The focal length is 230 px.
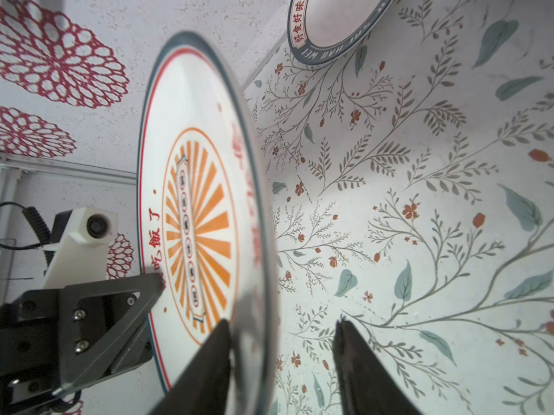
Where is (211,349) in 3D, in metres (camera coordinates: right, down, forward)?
(-0.021, 0.043, 0.077)

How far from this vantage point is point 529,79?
0.487 feet

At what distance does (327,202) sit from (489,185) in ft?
0.482

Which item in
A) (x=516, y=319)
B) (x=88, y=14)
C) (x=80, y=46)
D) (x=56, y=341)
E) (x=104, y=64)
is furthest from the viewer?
(x=104, y=64)

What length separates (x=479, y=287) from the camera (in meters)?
0.162

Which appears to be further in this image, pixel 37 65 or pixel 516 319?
pixel 37 65

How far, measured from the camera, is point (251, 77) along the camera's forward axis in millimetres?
439

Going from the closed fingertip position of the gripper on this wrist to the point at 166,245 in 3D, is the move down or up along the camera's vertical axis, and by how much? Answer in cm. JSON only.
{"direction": "up", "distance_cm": 2.3}

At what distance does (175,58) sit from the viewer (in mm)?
111

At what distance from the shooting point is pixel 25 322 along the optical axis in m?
0.166

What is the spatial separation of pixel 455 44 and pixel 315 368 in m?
0.328

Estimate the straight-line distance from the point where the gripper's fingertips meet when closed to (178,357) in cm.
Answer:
9.2

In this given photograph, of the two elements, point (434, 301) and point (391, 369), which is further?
point (391, 369)

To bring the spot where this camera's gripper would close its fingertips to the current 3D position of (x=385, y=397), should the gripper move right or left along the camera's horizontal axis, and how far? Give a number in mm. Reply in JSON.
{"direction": "right", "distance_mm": 25}

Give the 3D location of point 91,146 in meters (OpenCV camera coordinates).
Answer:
(-0.496, -0.154, 0.641)

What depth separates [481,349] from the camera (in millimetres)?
159

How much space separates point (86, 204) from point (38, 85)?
361 millimetres

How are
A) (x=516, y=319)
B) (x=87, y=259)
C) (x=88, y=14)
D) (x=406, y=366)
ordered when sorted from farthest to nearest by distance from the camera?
1. (x=88, y=14)
2. (x=87, y=259)
3. (x=406, y=366)
4. (x=516, y=319)

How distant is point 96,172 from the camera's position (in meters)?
0.738

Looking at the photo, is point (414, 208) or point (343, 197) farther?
point (343, 197)

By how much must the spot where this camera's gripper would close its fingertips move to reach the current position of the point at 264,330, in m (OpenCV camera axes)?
(-0.006, -0.015, -0.027)

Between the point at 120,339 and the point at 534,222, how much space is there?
288mm

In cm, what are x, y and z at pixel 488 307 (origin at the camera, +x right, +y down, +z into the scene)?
(14.8, 6.6, 15.8)

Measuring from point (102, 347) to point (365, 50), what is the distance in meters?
0.344

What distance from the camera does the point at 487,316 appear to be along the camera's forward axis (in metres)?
0.158

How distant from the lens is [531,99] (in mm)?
147

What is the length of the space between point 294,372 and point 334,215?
0.191 metres
